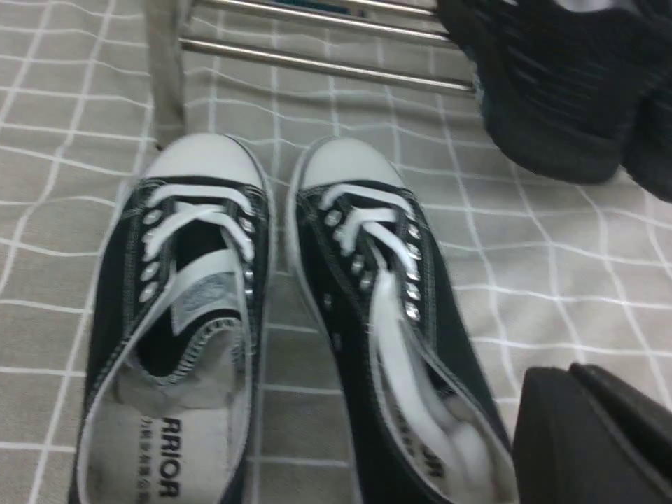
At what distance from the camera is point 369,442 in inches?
10.62

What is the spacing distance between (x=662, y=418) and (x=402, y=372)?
18.1 centimetres

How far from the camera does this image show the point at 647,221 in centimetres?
48.2

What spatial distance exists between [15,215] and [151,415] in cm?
17.4

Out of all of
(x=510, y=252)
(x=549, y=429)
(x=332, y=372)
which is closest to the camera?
(x=549, y=429)

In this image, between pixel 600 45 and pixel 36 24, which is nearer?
pixel 600 45

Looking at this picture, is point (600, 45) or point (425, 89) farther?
point (425, 89)

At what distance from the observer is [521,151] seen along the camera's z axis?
381 millimetres

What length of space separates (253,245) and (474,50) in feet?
0.728

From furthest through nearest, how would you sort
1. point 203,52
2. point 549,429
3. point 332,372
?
point 203,52 > point 332,372 > point 549,429

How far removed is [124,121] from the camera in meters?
0.457

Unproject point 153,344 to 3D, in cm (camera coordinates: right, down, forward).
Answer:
(-7.6, 3.9, 26.1)

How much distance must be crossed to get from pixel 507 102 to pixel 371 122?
5.48 inches

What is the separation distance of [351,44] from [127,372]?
0.406 m

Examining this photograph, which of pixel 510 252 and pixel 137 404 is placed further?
pixel 510 252

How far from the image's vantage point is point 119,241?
321mm

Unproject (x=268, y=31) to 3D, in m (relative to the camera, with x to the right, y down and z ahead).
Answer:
(-0.060, -0.197, 0.567)

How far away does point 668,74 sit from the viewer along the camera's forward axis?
13.87 inches

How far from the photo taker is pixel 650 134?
37.9 cm

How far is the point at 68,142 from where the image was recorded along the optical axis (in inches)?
16.90

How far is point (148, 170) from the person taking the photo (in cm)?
36.1

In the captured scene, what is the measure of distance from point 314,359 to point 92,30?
0.355 m

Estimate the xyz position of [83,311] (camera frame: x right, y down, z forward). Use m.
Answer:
(-0.137, 0.033, 0.342)
